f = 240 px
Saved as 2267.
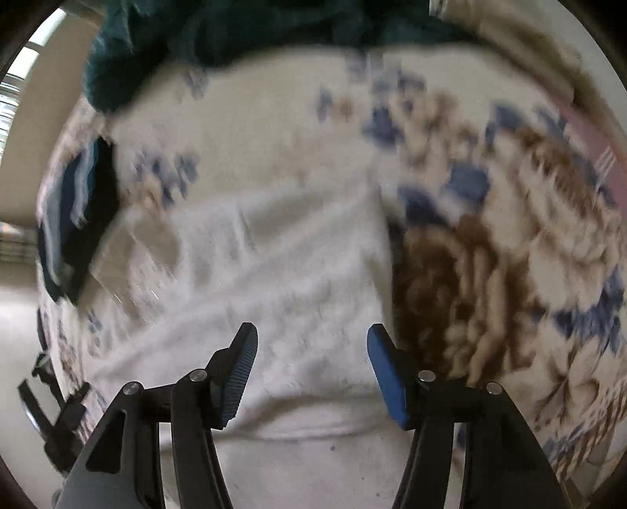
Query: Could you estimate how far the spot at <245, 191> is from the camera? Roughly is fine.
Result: Approx. 218 mm.
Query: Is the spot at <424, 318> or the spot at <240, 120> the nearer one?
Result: The spot at <424, 318>.
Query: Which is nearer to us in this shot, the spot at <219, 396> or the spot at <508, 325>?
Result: The spot at <219, 396>.
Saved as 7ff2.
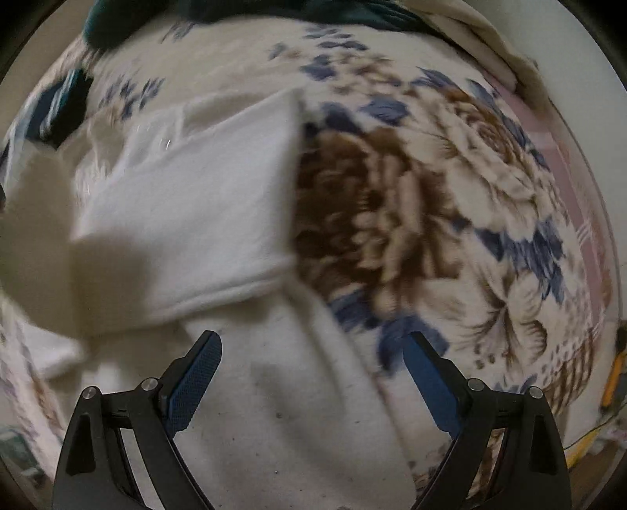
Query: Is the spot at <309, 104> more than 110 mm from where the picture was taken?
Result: Yes.
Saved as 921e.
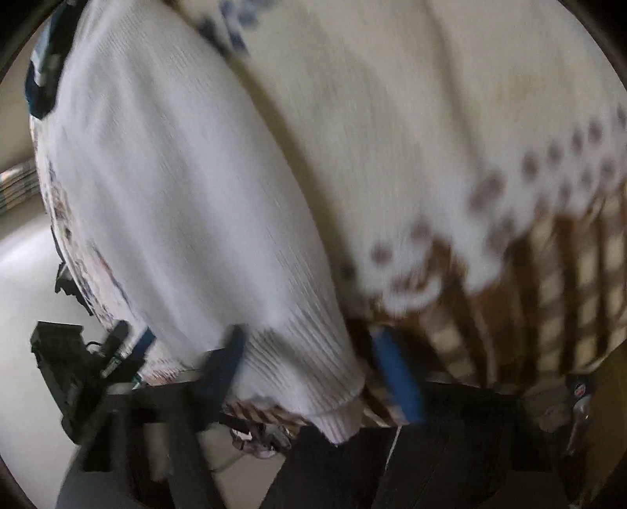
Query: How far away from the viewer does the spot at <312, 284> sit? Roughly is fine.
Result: Approx. 113 mm.
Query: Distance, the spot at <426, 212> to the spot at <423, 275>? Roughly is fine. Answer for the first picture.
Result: Approx. 49 mm.
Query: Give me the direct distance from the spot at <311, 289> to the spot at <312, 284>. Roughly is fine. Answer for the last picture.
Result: Approx. 3 mm.
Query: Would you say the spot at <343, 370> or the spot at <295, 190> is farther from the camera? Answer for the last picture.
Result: The spot at <343, 370>.
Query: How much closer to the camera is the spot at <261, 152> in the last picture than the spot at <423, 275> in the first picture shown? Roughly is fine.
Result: 78 mm.
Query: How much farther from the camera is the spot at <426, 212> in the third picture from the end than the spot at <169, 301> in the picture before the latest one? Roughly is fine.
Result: 33 mm.
